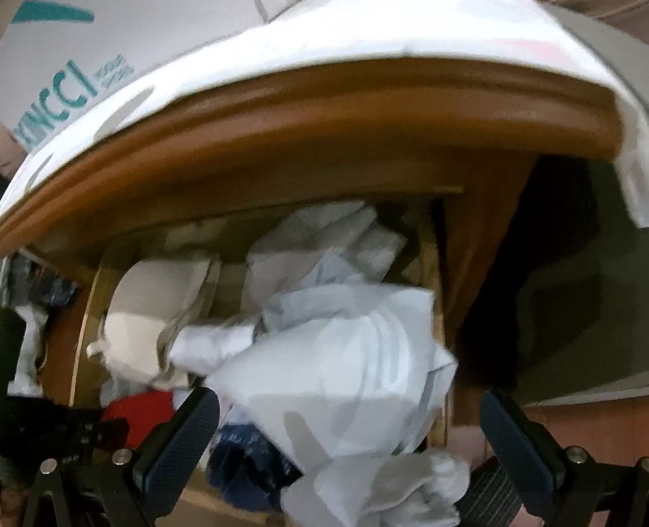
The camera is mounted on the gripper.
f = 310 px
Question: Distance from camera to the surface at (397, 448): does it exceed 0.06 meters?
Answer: Yes.

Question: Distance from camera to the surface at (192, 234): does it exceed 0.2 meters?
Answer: Yes.

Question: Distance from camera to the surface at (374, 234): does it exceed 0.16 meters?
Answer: Yes.

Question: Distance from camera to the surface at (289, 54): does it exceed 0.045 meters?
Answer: Yes.

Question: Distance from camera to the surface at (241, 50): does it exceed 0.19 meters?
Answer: No.

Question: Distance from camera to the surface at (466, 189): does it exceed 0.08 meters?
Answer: Yes.

